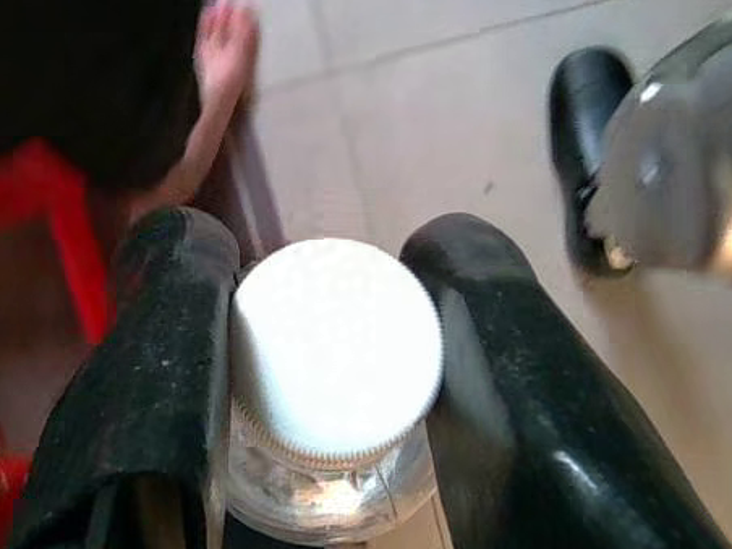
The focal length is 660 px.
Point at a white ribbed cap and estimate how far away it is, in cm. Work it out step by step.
Pixel: (334, 336)
Edges: (336, 240), (336, 465)
Apparent span = 465 − 240 = 225 px
Physical span ≈ 2.7 cm
Distance = focal length × physical span / apparent span = 660 × 2.7 / 225 = 7.9 cm
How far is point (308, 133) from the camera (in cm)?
64.8
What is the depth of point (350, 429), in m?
0.075
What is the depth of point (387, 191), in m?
0.636
